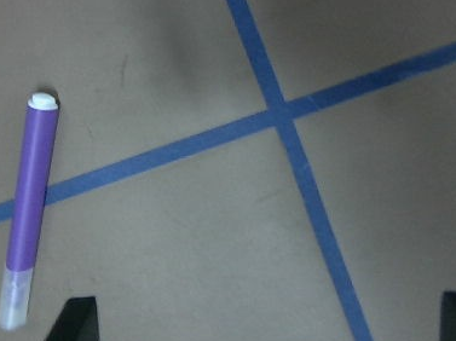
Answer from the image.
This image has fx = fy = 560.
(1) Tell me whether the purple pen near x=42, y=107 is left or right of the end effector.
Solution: left
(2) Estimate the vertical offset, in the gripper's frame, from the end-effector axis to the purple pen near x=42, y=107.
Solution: up 4.2cm
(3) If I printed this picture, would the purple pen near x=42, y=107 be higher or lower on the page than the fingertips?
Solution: higher
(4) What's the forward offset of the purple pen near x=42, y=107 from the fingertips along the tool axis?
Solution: 13.7cm
